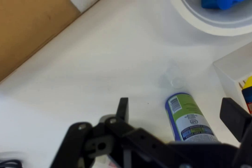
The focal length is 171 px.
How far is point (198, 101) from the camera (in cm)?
29.8
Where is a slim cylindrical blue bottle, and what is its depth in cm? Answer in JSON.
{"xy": [192, 117], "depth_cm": 23.1}
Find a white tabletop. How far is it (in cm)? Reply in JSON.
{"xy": [96, 70], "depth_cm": 25.7}
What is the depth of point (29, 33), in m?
0.221
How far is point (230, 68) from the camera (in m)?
0.234
